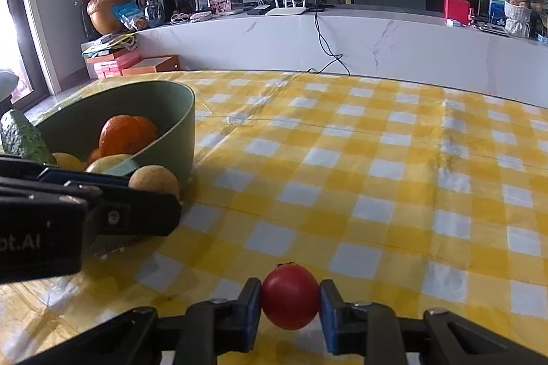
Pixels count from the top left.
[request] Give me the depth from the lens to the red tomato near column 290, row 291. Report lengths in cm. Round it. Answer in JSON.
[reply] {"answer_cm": 13}
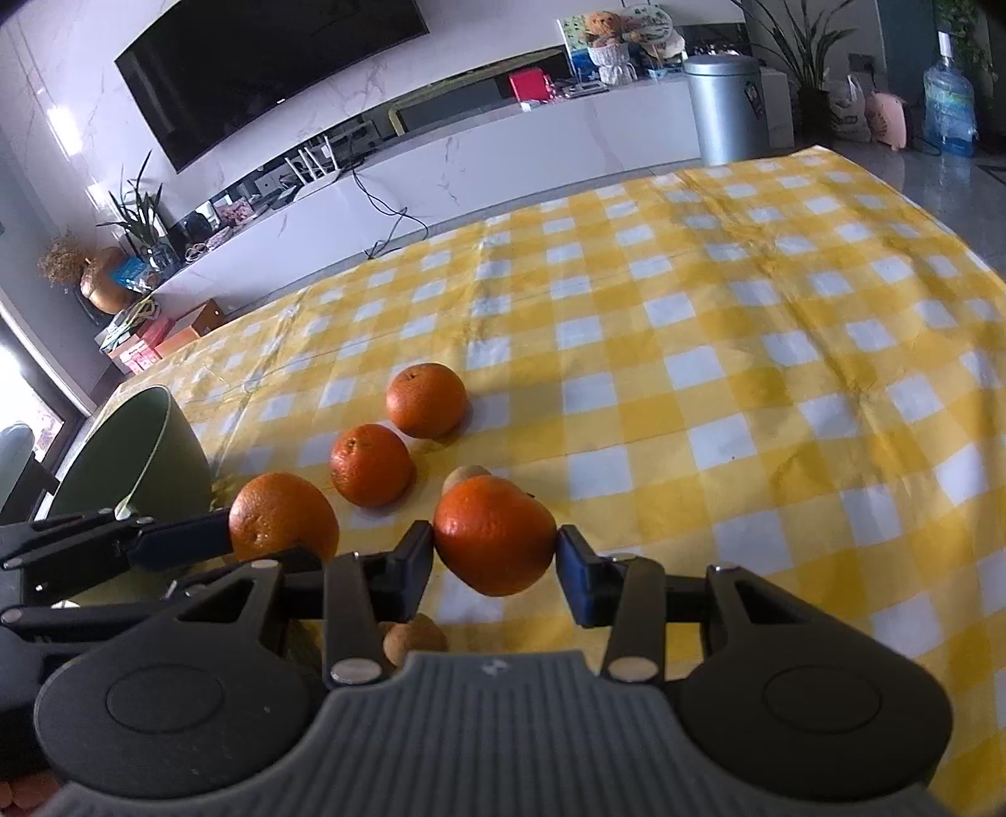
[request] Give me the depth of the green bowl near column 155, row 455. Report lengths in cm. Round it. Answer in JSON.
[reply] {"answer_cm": 24}
